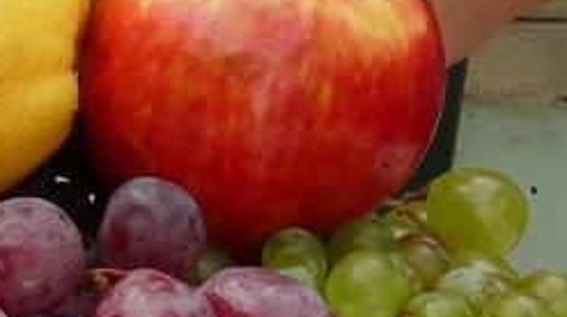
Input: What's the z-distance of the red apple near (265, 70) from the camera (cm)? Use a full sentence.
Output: The distance from the camera to the red apple near (265, 70) comes out to 69.9 cm.
